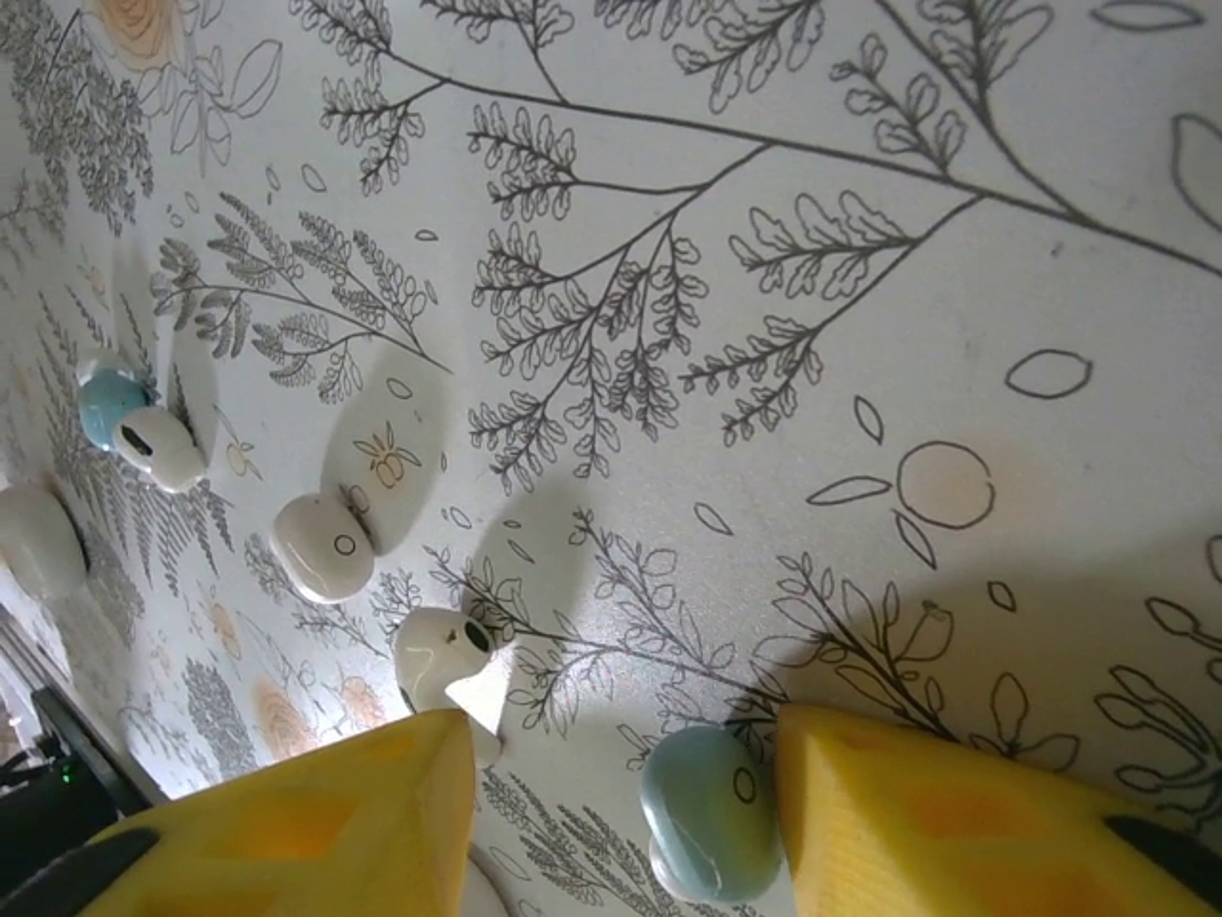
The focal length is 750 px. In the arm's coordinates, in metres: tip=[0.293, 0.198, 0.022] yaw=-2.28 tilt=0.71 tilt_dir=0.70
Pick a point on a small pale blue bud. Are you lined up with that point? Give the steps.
Small pale blue bud: at (711, 812)
Spot straight below the gripper: (682, 694)
Error right in the image ≈ 0.012 m
Error up in the image ≈ -0.004 m
Image right, in the arm's axes = (cos(yaw), sin(yaw)) = (cos(-2.28), sin(-2.28)) = (-0.651, -0.759)
Image up, in the arm's axes = (-sin(yaw), cos(yaw)) = (0.759, -0.651)
Move = error right · image right + error up · image up = 0.012 · (-0.651, -0.759) + (-0.004) · (0.759, -0.651) = (-0.011, -0.007) m
Target = tip + move = (0.293, 0.198) + (-0.011, -0.007) = (0.282, 0.191) m
Length of the move = √((-0.011)² + (-0.007)²) = 0.013 m
Lined up (within 0.02 m)? 0.013 < 0.02, so yes
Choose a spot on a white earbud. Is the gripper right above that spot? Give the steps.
White earbud: at (449, 660)
Spot straight below the gripper: (682, 694)
Error right in the image ≈ -0.039 m
Error up in the image ≈ -0.006 m, after correcting for the viewing angle (in raw pixels, the point is above the landing spot)
Image right, in the arm's axes = (cos(yaw), sin(yaw)) = (cos(-2.28), sin(-2.28)) = (-0.651, -0.759)
Image up, in the arm's axes = (-sin(yaw), cos(yaw)) = (0.759, -0.651)
Move = error right · image right + error up · image up = -0.039 · (-0.651, -0.759) + (-0.006) · (0.759, -0.651) = (0.021, 0.034) m
Target = tip + move = (0.293, 0.198) + (0.021, 0.034) = (0.314, 0.232) m
Length of the move = √(0.021² + 0.034²) = 0.040 m
Lined up (within 0.02 m)? 0.040 ≥ 0.02, so no
